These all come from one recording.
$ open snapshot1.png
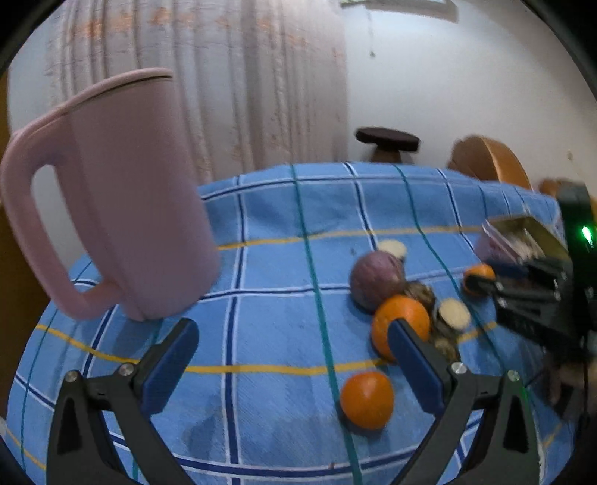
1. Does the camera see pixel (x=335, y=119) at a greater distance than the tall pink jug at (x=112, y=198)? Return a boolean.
true
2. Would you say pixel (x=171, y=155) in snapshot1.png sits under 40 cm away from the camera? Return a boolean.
true
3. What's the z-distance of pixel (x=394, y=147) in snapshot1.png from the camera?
166.7 cm
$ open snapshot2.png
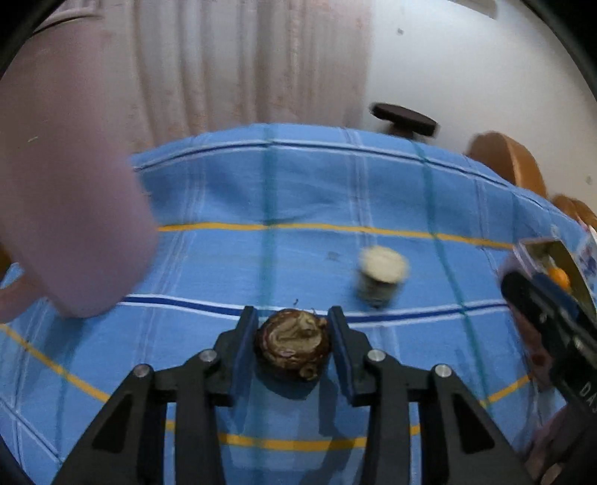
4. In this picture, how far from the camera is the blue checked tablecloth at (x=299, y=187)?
19.7 cm
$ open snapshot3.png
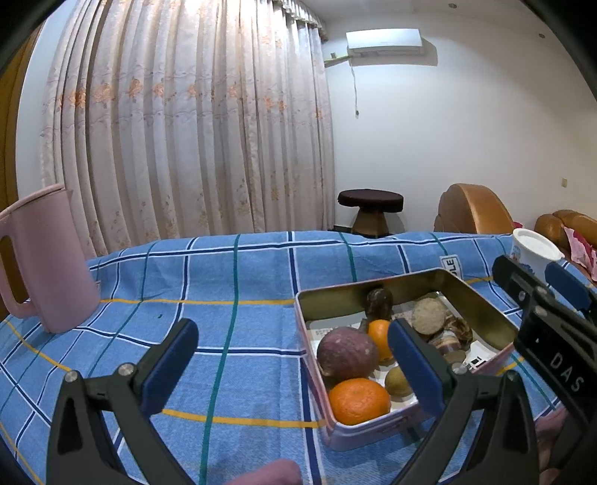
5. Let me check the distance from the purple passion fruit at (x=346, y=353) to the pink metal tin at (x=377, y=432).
6.4 cm
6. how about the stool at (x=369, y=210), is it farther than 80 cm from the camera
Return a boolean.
true
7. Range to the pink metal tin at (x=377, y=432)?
10.5 cm
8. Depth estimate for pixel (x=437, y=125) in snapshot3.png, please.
167.3 cm
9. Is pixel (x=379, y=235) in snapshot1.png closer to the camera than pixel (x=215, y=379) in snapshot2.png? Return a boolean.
false
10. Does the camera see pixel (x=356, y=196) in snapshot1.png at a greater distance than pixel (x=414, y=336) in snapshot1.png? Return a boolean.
true
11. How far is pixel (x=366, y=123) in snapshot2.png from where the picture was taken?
205.4 cm
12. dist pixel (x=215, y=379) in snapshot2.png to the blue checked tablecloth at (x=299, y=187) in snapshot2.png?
16.8 cm
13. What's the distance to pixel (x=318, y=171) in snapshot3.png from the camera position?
211.1 cm
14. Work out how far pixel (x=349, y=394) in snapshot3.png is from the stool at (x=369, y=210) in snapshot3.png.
194.8 cm
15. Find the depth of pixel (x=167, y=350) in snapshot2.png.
11.9 cm
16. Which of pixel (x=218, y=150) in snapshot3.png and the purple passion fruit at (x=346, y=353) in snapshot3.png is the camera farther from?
pixel (x=218, y=150) in snapshot3.png
